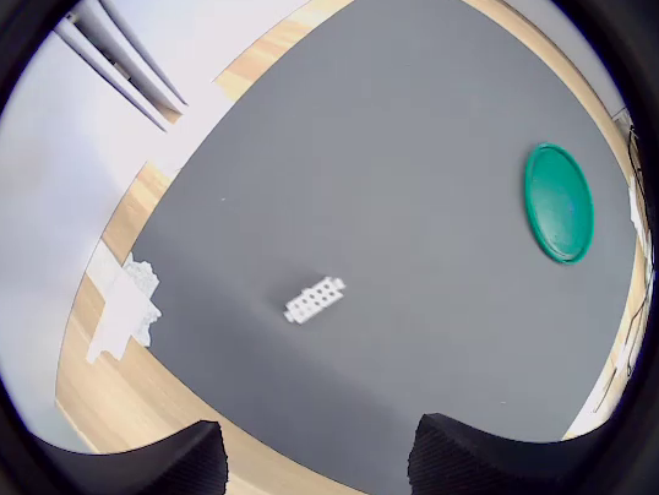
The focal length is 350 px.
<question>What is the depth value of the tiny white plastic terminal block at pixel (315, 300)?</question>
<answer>15.6 cm</answer>
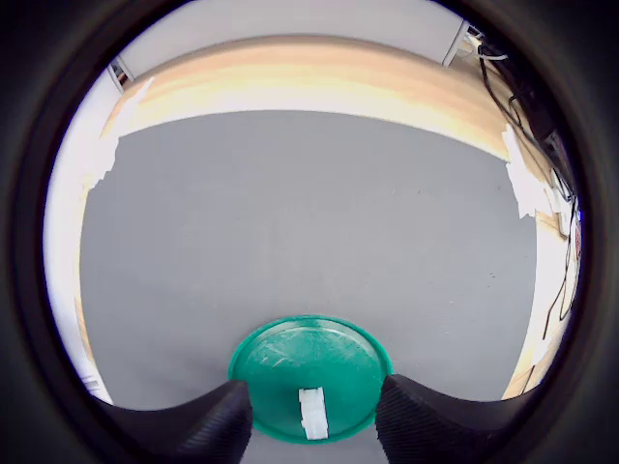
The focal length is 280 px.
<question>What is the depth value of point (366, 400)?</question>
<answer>11.7 cm</answer>
